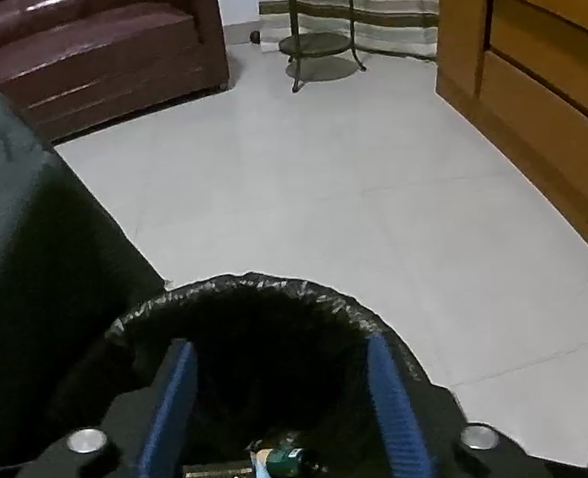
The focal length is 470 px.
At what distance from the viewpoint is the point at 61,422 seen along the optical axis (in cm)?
23.6

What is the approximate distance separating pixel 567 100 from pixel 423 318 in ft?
2.00

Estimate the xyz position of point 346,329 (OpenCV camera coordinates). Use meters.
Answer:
(0.031, 0.054, 0.273)

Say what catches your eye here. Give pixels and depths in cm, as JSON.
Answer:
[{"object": "brown sofa", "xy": [16, 29], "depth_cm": 157.1}, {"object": "black bag", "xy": [351, 317], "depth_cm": 27.0}, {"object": "green bottle", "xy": [291, 458], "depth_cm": 31.1}]

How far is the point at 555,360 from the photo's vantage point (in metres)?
0.76

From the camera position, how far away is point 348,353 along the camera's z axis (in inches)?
10.96

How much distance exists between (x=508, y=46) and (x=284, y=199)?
738 mm

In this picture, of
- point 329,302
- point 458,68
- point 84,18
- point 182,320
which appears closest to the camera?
point 329,302

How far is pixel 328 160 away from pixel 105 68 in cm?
86.8

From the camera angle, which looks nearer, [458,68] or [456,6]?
[456,6]

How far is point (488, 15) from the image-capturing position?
44.45 inches

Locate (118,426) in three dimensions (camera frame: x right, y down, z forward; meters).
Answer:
(-0.034, 0.036, 0.081)

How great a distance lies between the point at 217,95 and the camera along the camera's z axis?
68.31 inches

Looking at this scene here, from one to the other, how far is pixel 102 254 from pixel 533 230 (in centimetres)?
102.3

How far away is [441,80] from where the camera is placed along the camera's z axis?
1.53 m

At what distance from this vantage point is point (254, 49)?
2.11 metres

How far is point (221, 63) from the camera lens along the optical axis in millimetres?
1680

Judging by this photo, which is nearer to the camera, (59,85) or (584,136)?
(584,136)
